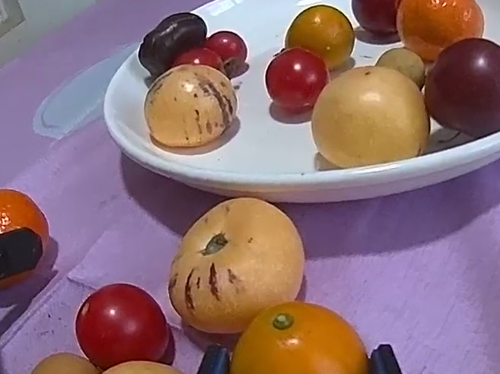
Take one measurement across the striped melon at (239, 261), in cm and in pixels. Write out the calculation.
Real size ≈ 4.6 cm
Edge pixels: (171, 304), (295, 228)
Apparent size = √((295 - 171)² + (304 - 228)²) = 145 px
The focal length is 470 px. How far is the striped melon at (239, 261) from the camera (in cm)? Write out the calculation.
Depth = focal length × real size / apparent size = 470 × 4.6 / 145 = 14.9 cm
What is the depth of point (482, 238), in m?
0.163
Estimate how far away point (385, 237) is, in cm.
17.4
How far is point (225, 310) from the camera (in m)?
0.135
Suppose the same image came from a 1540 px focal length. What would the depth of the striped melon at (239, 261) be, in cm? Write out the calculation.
Depth = focal length × real size / apparent size = 1540 × 4.6 / 145 = 48.9 cm
